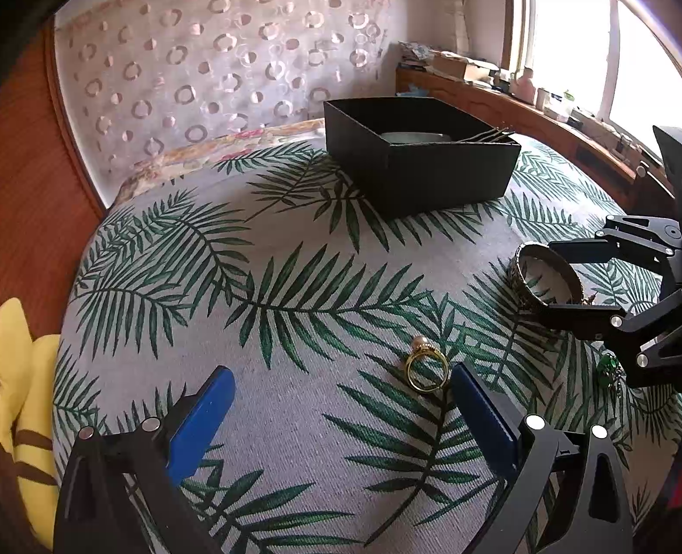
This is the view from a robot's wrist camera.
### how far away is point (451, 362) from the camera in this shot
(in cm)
Its depth is about 11.4 cm.

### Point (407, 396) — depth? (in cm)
Approximately 10.5 cm.

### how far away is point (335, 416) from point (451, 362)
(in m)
Somewhere around 0.059 m.

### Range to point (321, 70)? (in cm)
Looks like 152.0 cm.

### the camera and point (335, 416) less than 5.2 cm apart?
no

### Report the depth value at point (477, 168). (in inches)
That's 6.5 in.

